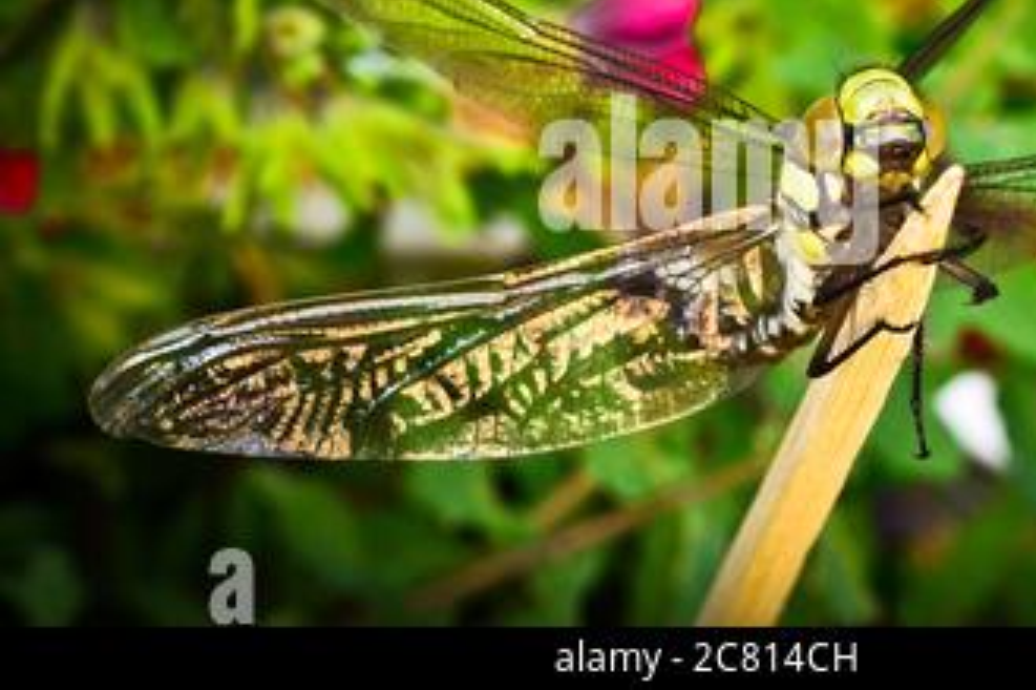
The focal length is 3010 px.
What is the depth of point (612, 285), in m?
0.232
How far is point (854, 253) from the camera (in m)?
0.223
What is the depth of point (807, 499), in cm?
22.4
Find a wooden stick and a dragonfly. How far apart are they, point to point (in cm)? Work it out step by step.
Wooden stick: at (829, 430), depth ≈ 22.2 cm
Dragonfly: at (640, 285), depth ≈ 23.1 cm
Gap in the image plane ≈ 1.8 cm
Depth gap = 23.1 - 22.2 = 0.9 cm
Total distance = √(gap in the image plane² + depth gap²) = √(1.8² + 0.9²) = 2.0 cm
